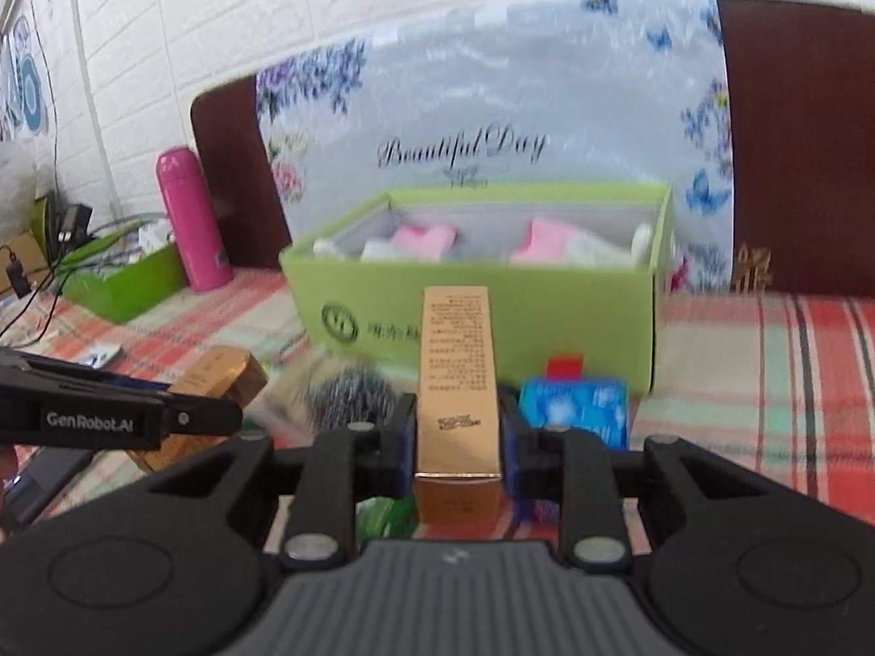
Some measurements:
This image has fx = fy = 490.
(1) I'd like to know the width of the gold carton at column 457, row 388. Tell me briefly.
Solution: I'd say 0.021 m.
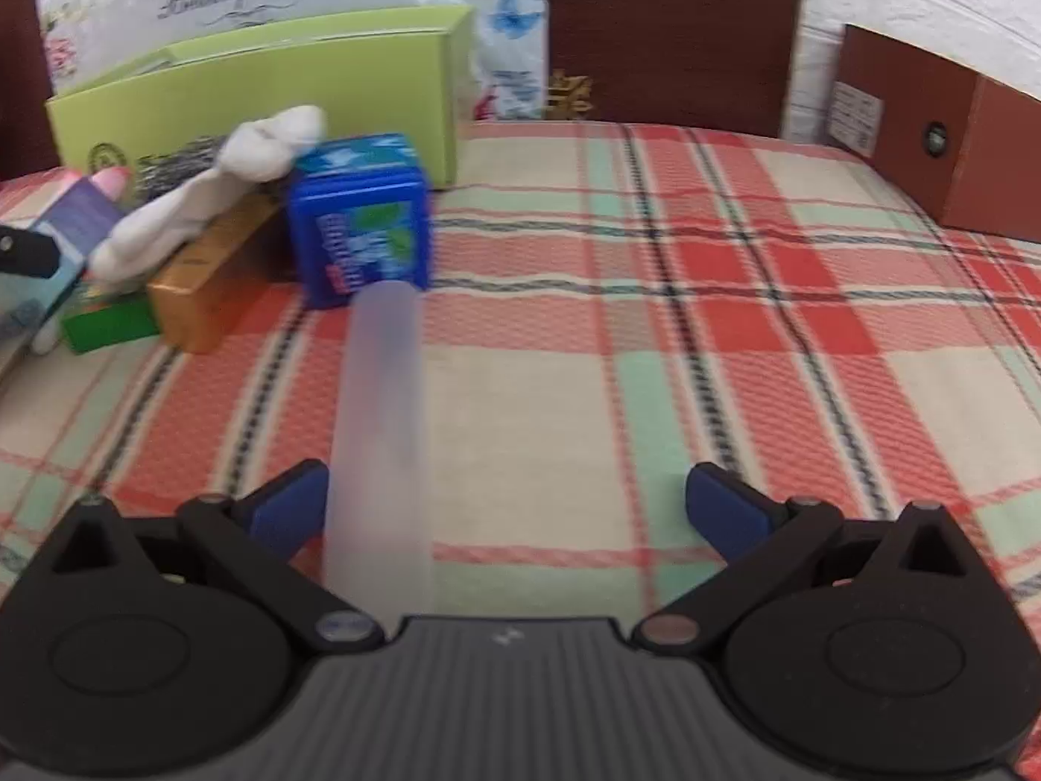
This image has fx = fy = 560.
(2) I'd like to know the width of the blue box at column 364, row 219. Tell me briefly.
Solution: I'd say 0.054 m.
